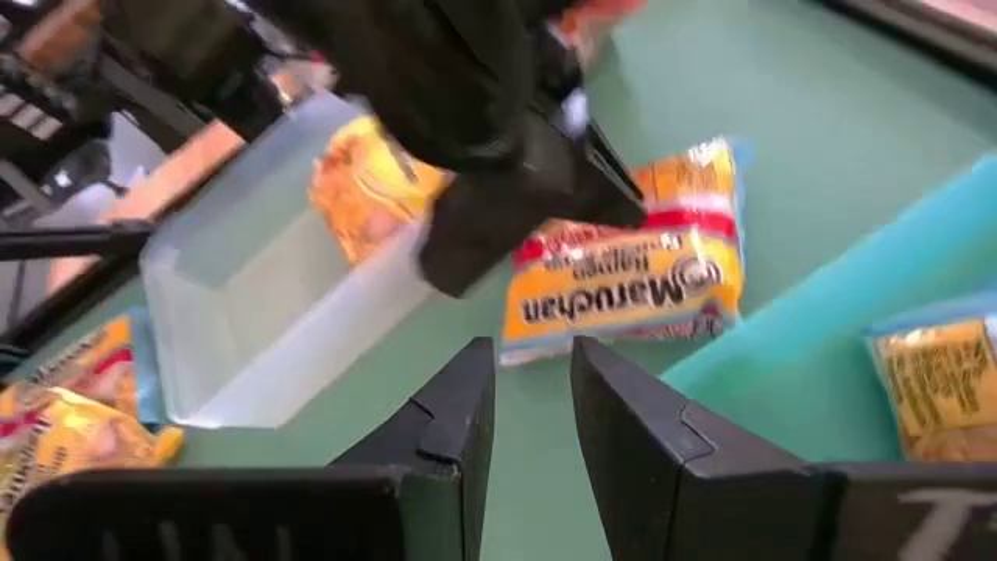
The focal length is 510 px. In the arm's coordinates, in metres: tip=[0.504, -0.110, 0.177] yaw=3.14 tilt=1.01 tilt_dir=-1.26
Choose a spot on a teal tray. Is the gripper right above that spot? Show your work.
Teal tray: pixel (841, 296)
Going straight down, the gripper lands at: (676, 497)
Gap right in the picture ~ 0.086 m
Gap up in the picture ~ 0.065 m
Picture right, in the arm's axes = (cos(yaw), sin(yaw)) = (cos(3.14), sin(3.14)) = (-1.000, 0.002)
Picture up, in the arm's axes = (-sin(yaw), cos(yaw)) = (-0.002, -1.000)
Move = gap right * picture right + gap up * picture up = 0.086 * (-1.000, 0.002) + 0.065 * (-0.002, -1.000) = (-0.086, -0.065) m
Goal = tip + move = (0.504, -0.110) + (-0.086, -0.065) = (0.418, -0.175) m
Distance to move = sqrt((-0.086)**2 + (-0.065)**2) = 0.108 m
Lined up (within 0.02 m)? 0.108 >= 0.02, so no
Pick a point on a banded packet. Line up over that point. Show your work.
Banded packet: pixel (623, 289)
Going straight down, the gripper lands at: (676, 497)
Gap right in the picture ~ 0.000 m
Gap up in the picture ~ 0.086 m
Picture right, in the arm's axes = (cos(yaw), sin(yaw)) = (cos(3.14), sin(3.14)) = (-1.000, 0.002)
Picture up, in the arm's axes = (-sin(yaw), cos(yaw)) = (-0.002, -1.000)
Move = gap right * picture right + gap up * picture up = 0.000 * (-1.000, 0.002) + 0.086 * (-0.002, -1.000) = (0.000, -0.086) m
Goal = tip + move = (0.504, -0.110) + (0.000, -0.086) = (0.504, -0.196) m
Distance to move = sqrt(0.000**2 + (-0.086)**2) = 0.086 m
Lined up before moving (within 0.02 m)? 0.086 >= 0.02, so no
